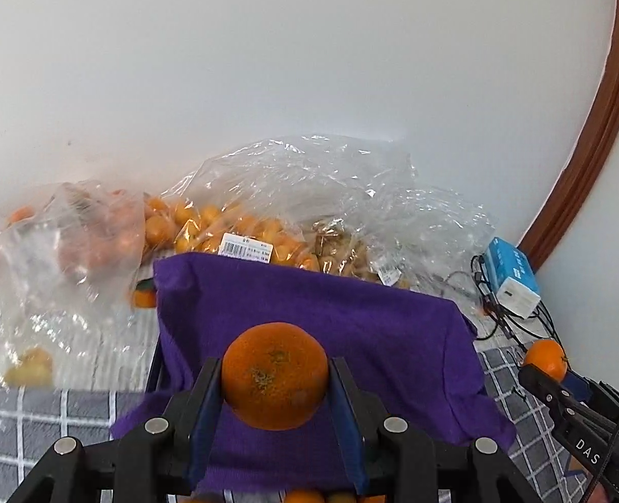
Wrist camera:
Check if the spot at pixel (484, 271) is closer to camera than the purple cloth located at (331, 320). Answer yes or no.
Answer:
no
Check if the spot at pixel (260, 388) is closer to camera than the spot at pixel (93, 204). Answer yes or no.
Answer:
yes
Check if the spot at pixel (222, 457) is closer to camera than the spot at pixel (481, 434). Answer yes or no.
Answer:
yes
